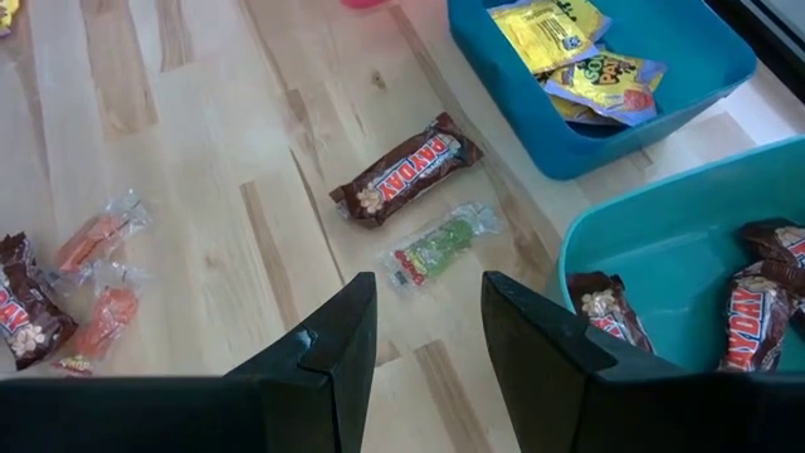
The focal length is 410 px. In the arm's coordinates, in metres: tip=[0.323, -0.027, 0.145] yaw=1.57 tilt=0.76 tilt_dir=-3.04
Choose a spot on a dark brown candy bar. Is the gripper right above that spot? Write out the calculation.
Dark brown candy bar: at (437, 151)
Where the gripper would land: (442, 352)
Gap right in the image ≈ 0.001 m
Gap up in the image ≈ 0.125 m
Image right, in the arm's axes = (cos(yaw), sin(yaw)) = (cos(1.57), sin(1.57)) = (0.001, 1.000)
Image up, in the arm's axes = (-sin(yaw), cos(yaw)) = (-1.000, 0.001)
Move = gap right × image right + gap up × image up = 0.001 × (0.001, 1.000) + 0.125 × (-1.000, 0.001) = (-0.125, 0.001) m
Target = tip + move = (0.323, -0.027) + (-0.125, 0.001) = (0.198, -0.026) m
Distance to move = √((-0.125)² + 0.001²) = 0.125 m
Lined up (within 0.02 m)? 0.125 ≥ 0.02, so no
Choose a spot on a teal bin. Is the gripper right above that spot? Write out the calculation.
Teal bin: at (672, 32)
Where the gripper would land: (442, 352)
Gap right in the image ≈ 0.162 m
Gap up in the image ≈ 0.203 m
Image right, in the arm's axes = (cos(yaw), sin(yaw)) = (cos(1.57), sin(1.57)) = (0.001, 1.000)
Image up, in the arm's axes = (-sin(yaw), cos(yaw)) = (-1.000, 0.001)
Move = gap right × image right + gap up × image up = 0.162 × (0.001, 1.000) + 0.203 × (-1.000, 0.001) = (-0.203, 0.162) m
Target = tip + move = (0.323, -0.027) + (-0.203, 0.162) = (0.120, 0.135) m
Distance to move = √((-0.203)² + 0.162²) = 0.260 m
Lined up (within 0.02 m)? 0.260 ≥ 0.02, so no
